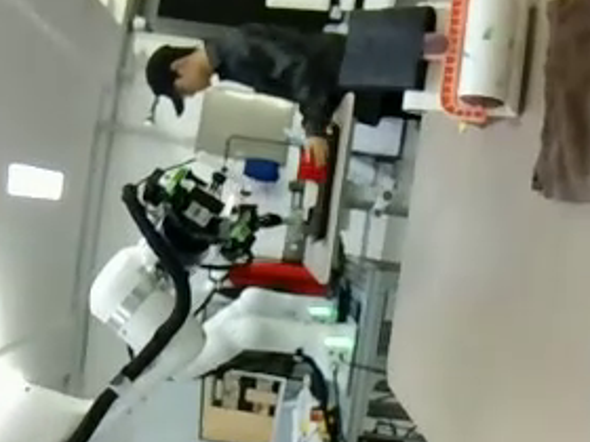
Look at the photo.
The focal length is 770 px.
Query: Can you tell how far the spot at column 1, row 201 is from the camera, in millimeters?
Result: 4026
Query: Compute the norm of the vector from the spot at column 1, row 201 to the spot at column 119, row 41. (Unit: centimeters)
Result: 241.9
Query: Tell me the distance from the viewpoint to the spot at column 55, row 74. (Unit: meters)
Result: 4.657
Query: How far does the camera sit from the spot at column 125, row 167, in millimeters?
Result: 6161
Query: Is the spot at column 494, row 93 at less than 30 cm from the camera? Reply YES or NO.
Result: NO
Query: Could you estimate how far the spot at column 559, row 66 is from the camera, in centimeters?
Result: 54.2
